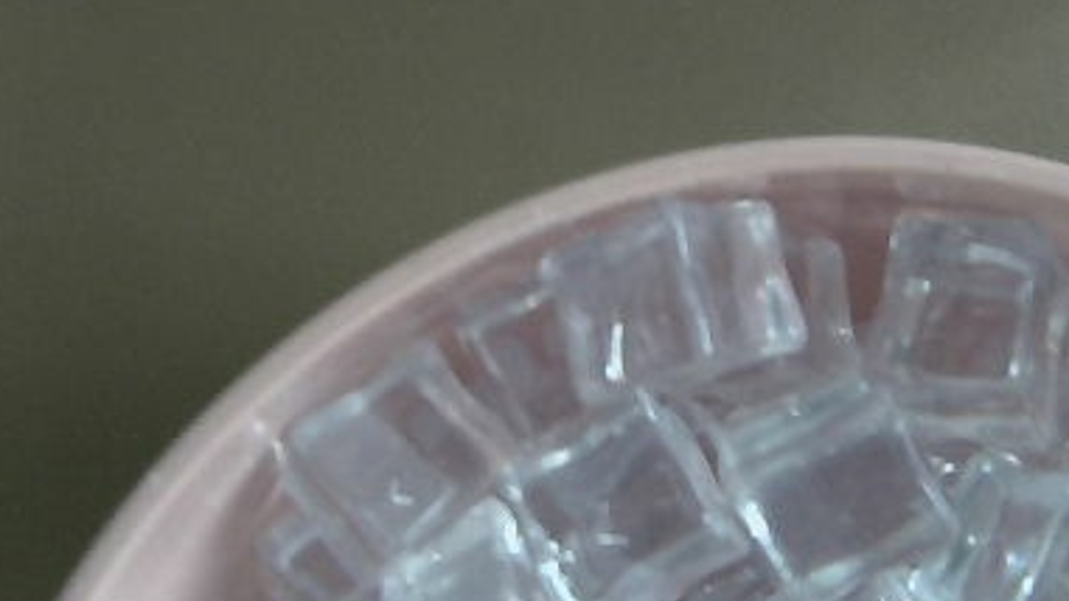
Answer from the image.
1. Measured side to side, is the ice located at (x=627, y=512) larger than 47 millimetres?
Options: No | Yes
No
